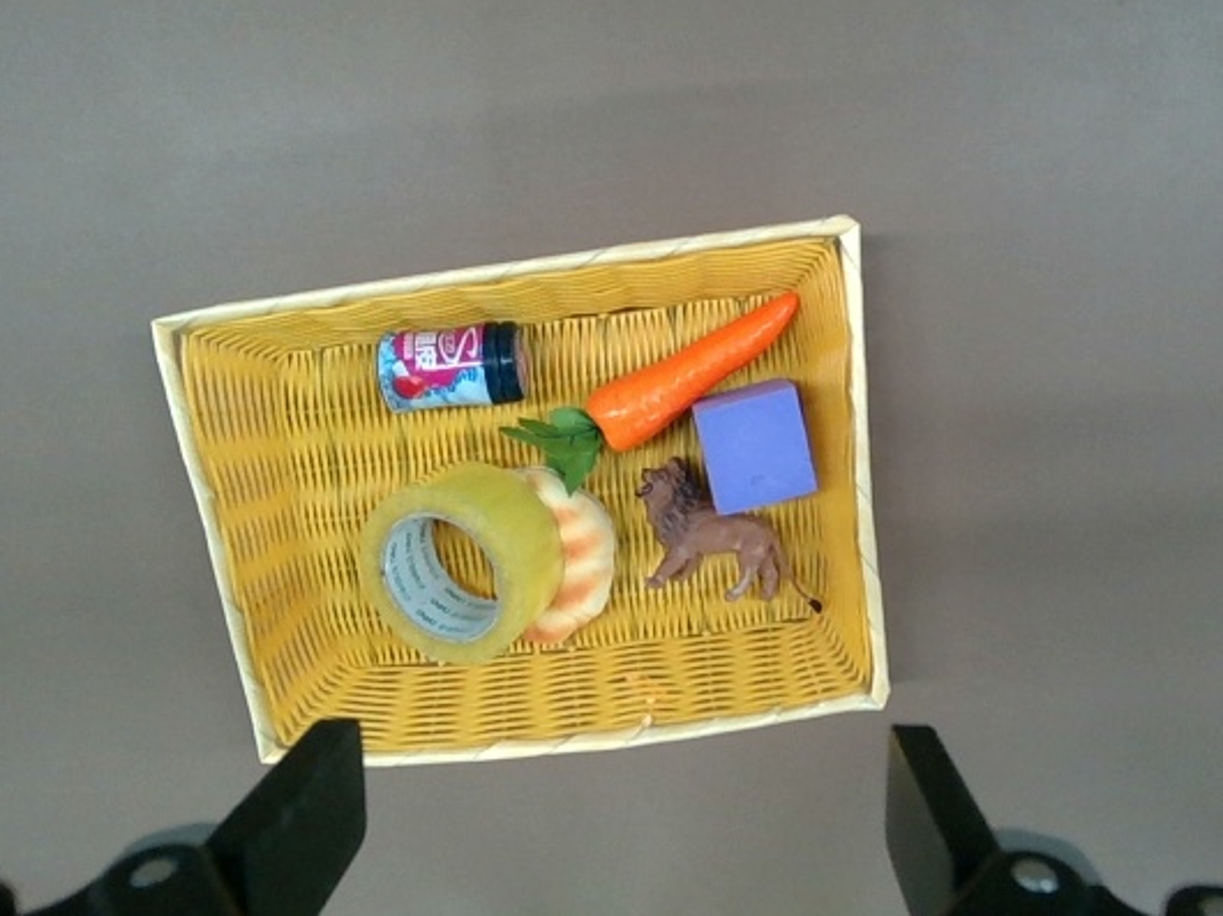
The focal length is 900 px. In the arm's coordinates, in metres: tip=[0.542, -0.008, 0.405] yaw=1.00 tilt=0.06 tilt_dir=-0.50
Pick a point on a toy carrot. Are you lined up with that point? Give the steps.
Toy carrot: pixel (638, 404)
Where the gripper would land: (665, 410)
Error right in the image ≈ -0.016 m
Error up in the image ≈ 0.004 m
Image right, in the arm's axes = (cos(yaw), sin(yaw)) = (cos(1.00), sin(1.00)) = (0.540, 0.841)
Image up, in the arm's axes = (-sin(yaw), cos(yaw)) = (-0.841, 0.540)
Move = error right × image right + error up × image up = -0.016 × (0.540, 0.841) + 0.004 × (-0.841, 0.540) = (-0.012, -0.011) m
Goal = tip + move = (0.542, -0.008) + (-0.012, -0.011) = (0.530, -0.019) m
Length of the move = √((-0.012)² + (-0.011)²) = 0.016 m
Lined up (within 0.02 m)? 0.016 < 0.02, so yes
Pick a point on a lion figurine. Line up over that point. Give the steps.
Lion figurine: pixel (684, 520)
Where the gripper would land: (665, 410)
Error right in the image ≈ 0.010 m
Error up in the image ≈ -0.070 m
Image right, in the arm's axes = (cos(yaw), sin(yaw)) = (cos(1.00), sin(1.00)) = (0.540, 0.841)
Image up, in the arm's axes = (-sin(yaw), cos(yaw)) = (-0.841, 0.540)
Move = error right × image right + error up × image up = 0.010 × (0.540, 0.841) + (-0.070) × (-0.841, 0.540) = (0.064, -0.029) m
Goal = tip + move = (0.542, -0.008) + (0.064, -0.029) = (0.606, -0.037) m
Length of the move = √(0.064² + (-0.029)²) = 0.070 m
Lined up already (within 0.02 m)? 0.070 ≥ 0.02, so no
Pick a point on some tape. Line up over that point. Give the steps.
Tape: pixel (460, 626)
Where the gripper would land: (665, 410)
Error right in the image ≈ -0.127 m
Error up in the image ≈ -0.129 m
Image right, in the arm's axes = (cos(yaw), sin(yaw)) = (cos(1.00), sin(1.00)) = (0.540, 0.841)
Image up, in the arm's axes = (-sin(yaw), cos(yaw)) = (-0.841, 0.540)
Move = error right × image right + error up × image up = -0.127 × (0.540, 0.841) + (-0.129) × (-0.841, 0.540) = (0.040, -0.176) m
Goal = tip + move = (0.542, -0.008) + (0.040, -0.176) = (0.582, -0.184) m
Length of the move = √(0.040² + (-0.176)²) = 0.180 m
Lined up already (within 0.02 m)? 0.180 ≥ 0.02, so no
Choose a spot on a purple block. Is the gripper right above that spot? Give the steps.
Purple block: pixel (751, 428)
Where the gripper would land: (665, 410)
Error right in the image ≈ 0.048 m
Error up in the image ≈ -0.007 m
Image right, in the arm's axes = (cos(yaw), sin(yaw)) = (cos(1.00), sin(1.00)) = (0.540, 0.841)
Image up, in the arm's axes = (-sin(yaw), cos(yaw)) = (-0.841, 0.540)
Move = error right × image right + error up × image up = 0.048 × (0.540, 0.841) + (-0.007) × (-0.841, 0.540) = (0.032, 0.037) m
Goal = tip + move = (0.542, -0.008) + (0.032, 0.037) = (0.574, 0.029) m
Length of the move = √(0.032² + 0.037²) = 0.049 m
Lined up (within 0.02 m)? 0.049 ≥ 0.02, so no
